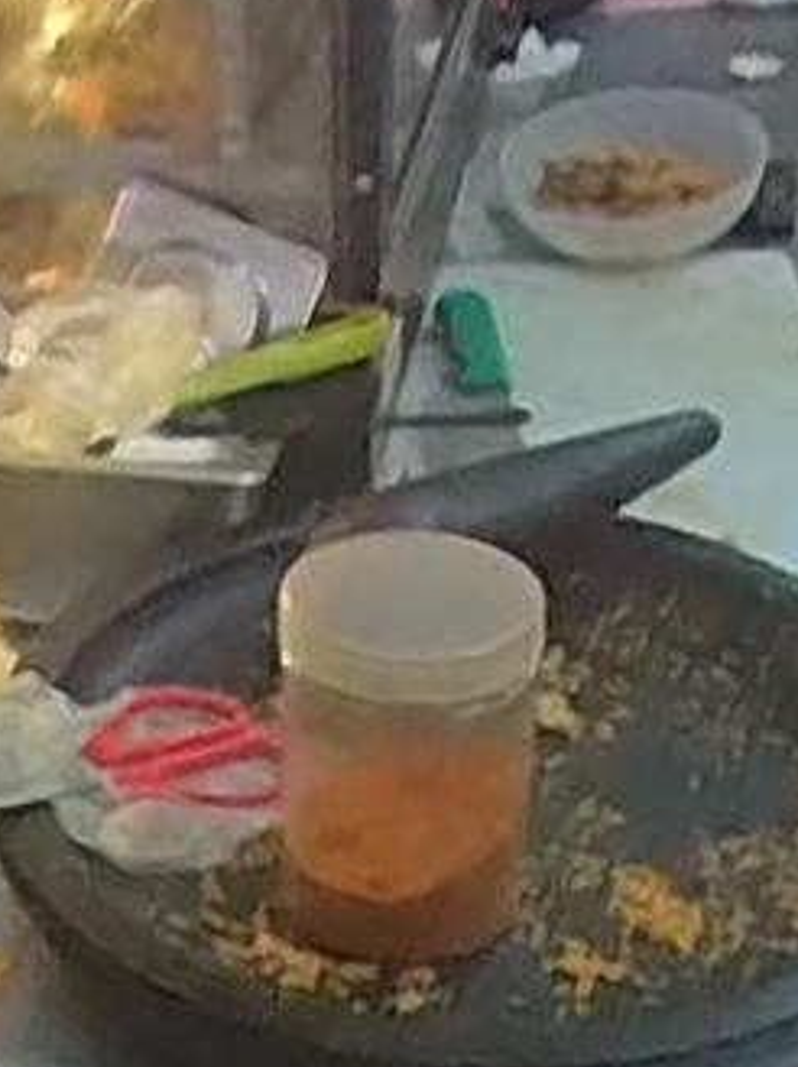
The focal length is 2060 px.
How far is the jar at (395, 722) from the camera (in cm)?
74.3
